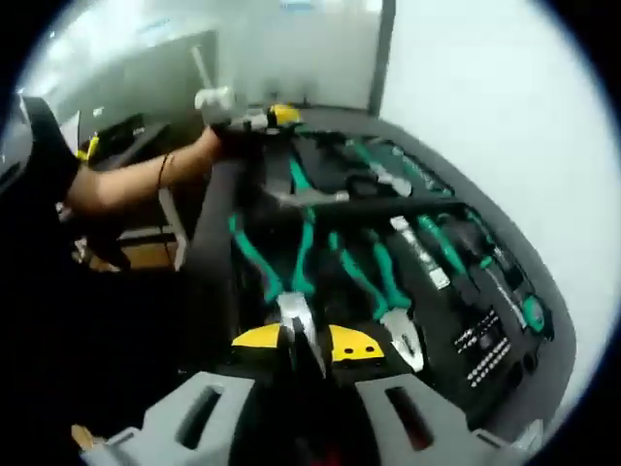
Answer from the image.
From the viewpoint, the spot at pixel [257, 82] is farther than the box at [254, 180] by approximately 449mm.
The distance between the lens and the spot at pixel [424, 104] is 590mm.
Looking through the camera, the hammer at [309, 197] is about 248mm away.
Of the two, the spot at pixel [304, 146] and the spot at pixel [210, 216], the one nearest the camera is the spot at pixel [210, 216].
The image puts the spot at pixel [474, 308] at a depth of 147mm.
